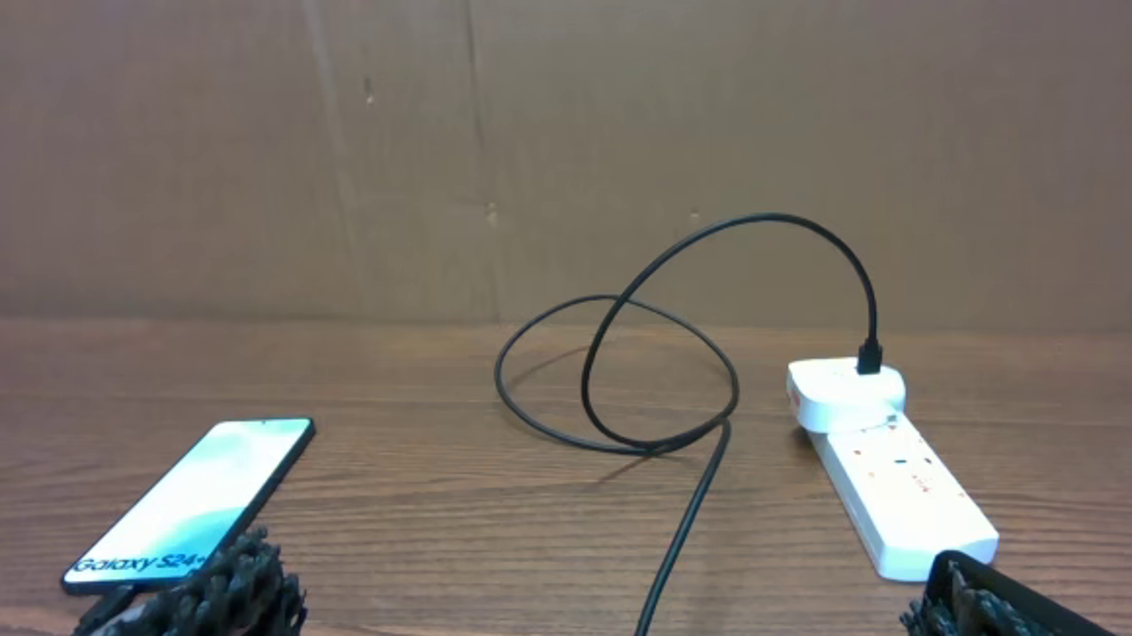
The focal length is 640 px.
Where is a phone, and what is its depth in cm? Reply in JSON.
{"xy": [202, 504], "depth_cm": 38.4}
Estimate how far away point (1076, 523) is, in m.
0.363
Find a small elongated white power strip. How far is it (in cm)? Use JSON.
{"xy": [918, 517], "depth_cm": 33.5}
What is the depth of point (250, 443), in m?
0.442
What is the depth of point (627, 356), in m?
0.574
